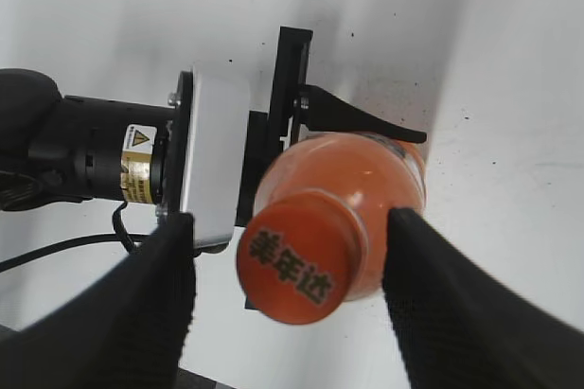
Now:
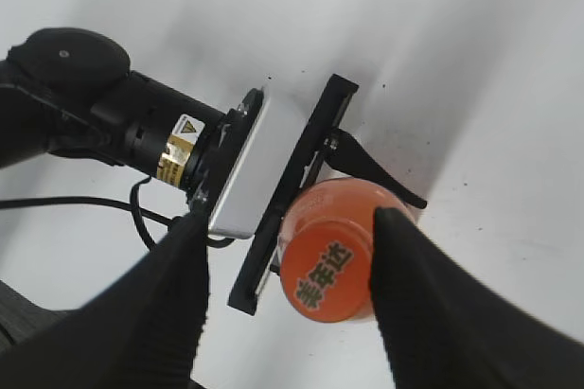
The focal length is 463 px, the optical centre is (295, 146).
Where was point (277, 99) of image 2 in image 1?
[210, 75]
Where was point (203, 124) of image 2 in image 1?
[154, 129]
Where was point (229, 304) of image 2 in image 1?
[247, 307]
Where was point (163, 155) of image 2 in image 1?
[122, 176]
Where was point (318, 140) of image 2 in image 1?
[285, 104]
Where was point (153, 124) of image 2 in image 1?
[100, 146]
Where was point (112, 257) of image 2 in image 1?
hidden
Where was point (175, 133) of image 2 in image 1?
[127, 149]
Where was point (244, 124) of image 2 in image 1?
[182, 115]
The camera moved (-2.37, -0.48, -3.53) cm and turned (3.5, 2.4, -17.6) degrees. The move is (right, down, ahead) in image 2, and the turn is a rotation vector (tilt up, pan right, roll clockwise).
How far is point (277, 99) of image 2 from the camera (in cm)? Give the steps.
Same point in image 1: (210, 75)
Lens distortion: small
Without the rotation = (210, 75) rotated by (-3.5, -2.4, 17.6) degrees = (212, 78)
Shift in x = 212 - 277 = -65 px
Pixels from centre = 212 - 295 = -83 px
Depth = (focal length * move right - pixels from centre * move ahead) / shift = (463 * (-2.37) - (-83) * (-3.53)) / (-65) = (-1097.31 - 292.99) / (-65) = -1390.3 / (-65) = 21.4 cm
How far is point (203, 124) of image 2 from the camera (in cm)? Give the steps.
Same point in image 1: (154, 129)
Lens distortion: small
Without the rotation = (154, 129) rotated by (-3.5, -2.4, 17.6) degrees = (141, 112)
Shift in x = 141 - 203 = -62 px
Pixels from centre = 141 - 295 = -154 px
Depth = (focal length * move right - pixels from centre * move ahead) / shift = (463 * (-2.37) - (-154) * (-3.53)) / (-62) = (-1097.31 - 543.62) / (-62) = -1640.93 / (-62) = 26.5 cm
